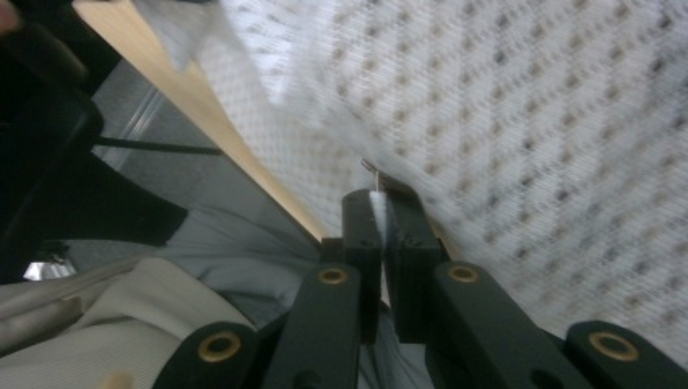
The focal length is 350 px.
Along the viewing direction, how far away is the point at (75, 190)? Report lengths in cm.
35.4

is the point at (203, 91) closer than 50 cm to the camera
yep

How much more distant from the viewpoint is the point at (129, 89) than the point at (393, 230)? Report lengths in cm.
130.1

